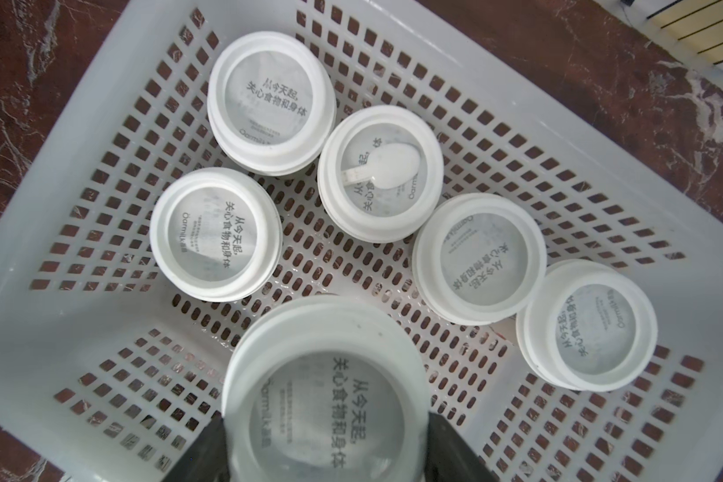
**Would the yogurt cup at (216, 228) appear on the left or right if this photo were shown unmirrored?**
Left.

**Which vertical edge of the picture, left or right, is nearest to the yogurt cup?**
Left.

